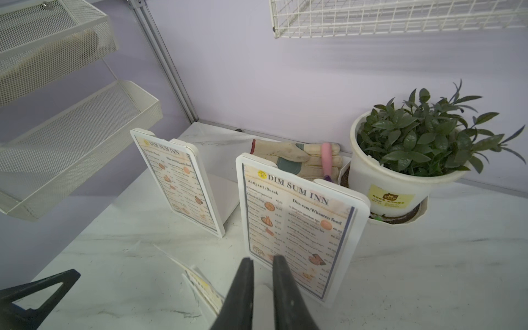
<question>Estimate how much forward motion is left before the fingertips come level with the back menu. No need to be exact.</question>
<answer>127 mm</answer>
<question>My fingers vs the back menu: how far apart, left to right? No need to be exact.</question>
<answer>44 mm to the right</answer>
